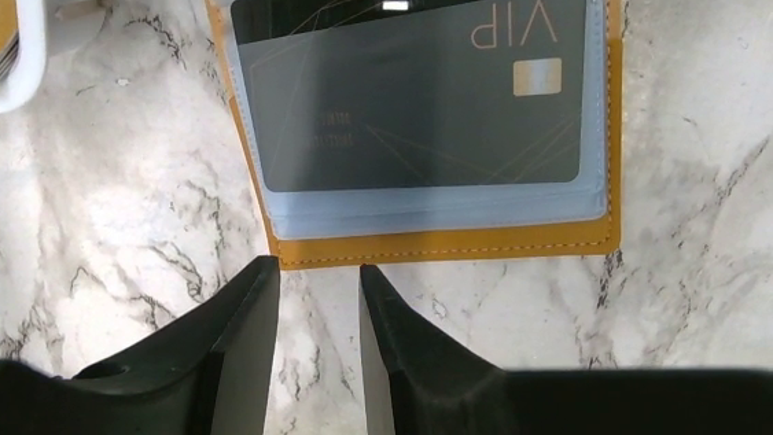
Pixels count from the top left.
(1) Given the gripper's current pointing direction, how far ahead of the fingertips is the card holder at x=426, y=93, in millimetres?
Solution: 28
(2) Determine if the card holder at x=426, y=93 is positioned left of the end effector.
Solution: No
